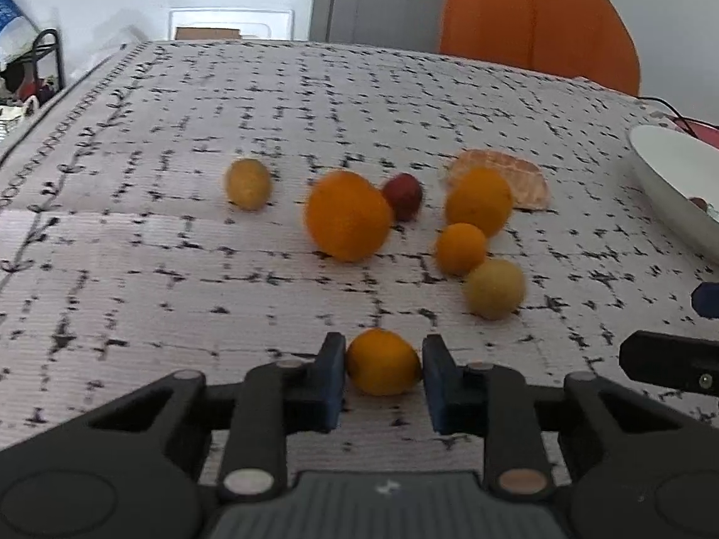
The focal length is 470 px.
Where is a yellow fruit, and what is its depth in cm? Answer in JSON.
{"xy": [383, 363], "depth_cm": 14.5}
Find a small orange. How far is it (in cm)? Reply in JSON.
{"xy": [480, 198], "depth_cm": 23.2}
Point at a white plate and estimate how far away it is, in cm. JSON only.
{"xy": [675, 167], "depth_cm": 37.3}
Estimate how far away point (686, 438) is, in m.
0.06
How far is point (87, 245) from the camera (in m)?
0.19
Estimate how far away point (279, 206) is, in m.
0.25
